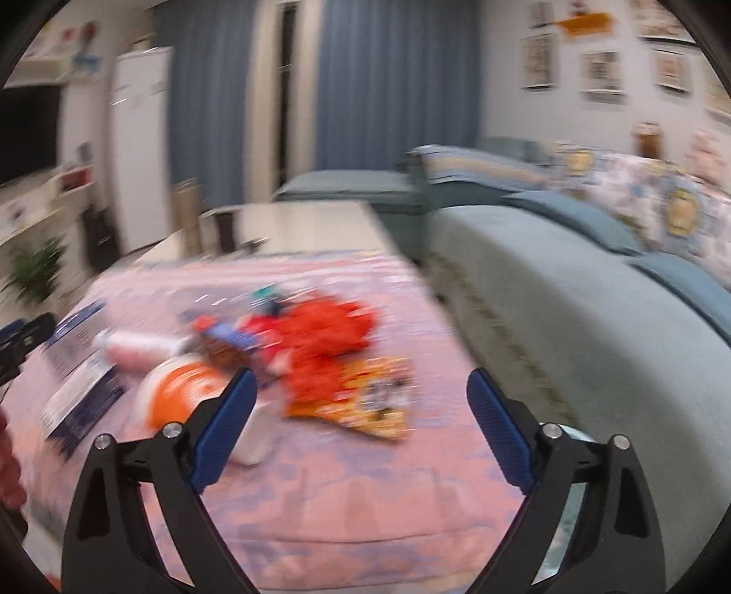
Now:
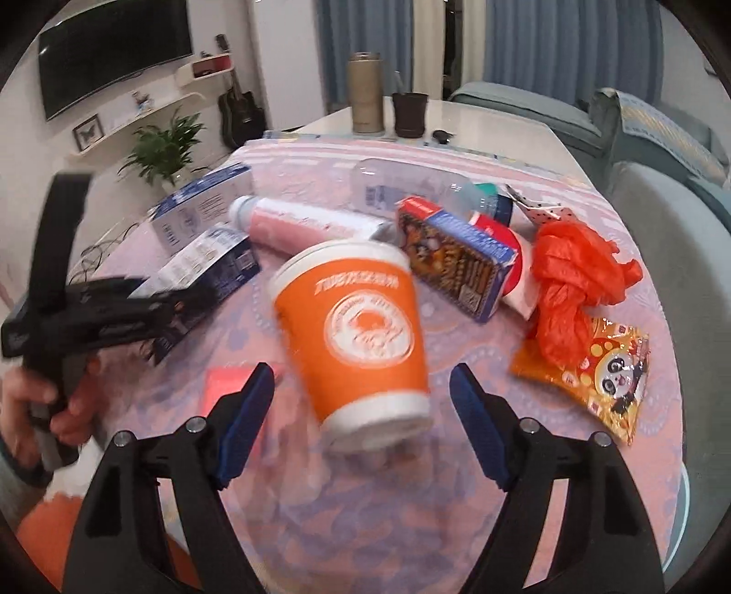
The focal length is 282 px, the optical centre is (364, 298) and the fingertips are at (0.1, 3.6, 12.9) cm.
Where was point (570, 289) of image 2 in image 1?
[302, 349]
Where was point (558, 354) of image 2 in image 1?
[306, 395]
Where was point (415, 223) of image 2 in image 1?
[201, 334]
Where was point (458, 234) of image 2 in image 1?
[223, 336]
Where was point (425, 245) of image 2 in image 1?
[209, 348]
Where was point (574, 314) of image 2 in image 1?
[314, 364]
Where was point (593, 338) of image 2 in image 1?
[345, 376]
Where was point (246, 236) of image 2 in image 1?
[113, 365]
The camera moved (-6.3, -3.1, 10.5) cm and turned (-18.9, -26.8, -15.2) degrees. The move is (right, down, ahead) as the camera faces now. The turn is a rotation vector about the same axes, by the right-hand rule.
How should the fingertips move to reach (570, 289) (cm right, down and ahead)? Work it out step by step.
Same point in image 1: (302, 349)
Lens distortion: too large to triangulate
Depth ≈ 13.6 cm
Right of the camera ≈ 12.3 cm
Down from the camera ≈ -0.5 cm
From the fingertips = (right, down, depth) - fingertips = (12.3, -0.5, 13.6) - (0.1, 3.6, 12.9) = (12.2, -4.1, 0.7) cm
Would closing now pinch that exact spot? no
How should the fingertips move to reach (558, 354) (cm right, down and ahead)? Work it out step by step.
Same point in image 1: (306, 395)
Lens distortion: too large to triangulate
Depth ≈ 13.6 cm
Right of the camera ≈ 11.5 cm
Down from the camera ≈ 3.4 cm
From the fingertips = (right, down, depth) - fingertips = (11.5, 3.4, 13.6) - (0.1, 3.6, 12.9) = (11.4, -0.2, 0.7) cm
Would closing now pinch that exact spot? no
